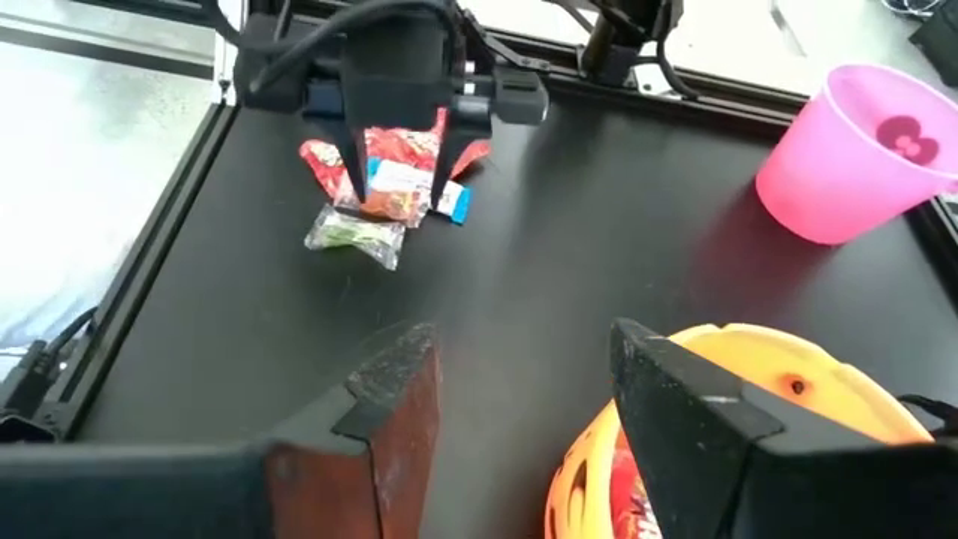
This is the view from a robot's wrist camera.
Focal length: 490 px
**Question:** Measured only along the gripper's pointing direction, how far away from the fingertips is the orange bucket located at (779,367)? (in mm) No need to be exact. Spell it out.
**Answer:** one hundred twenty-three millimetres

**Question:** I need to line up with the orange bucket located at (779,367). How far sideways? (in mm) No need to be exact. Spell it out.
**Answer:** one hundred forty-six millimetres right

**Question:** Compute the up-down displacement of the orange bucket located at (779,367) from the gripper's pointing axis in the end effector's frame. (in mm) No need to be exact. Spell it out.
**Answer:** eighty-one millimetres down

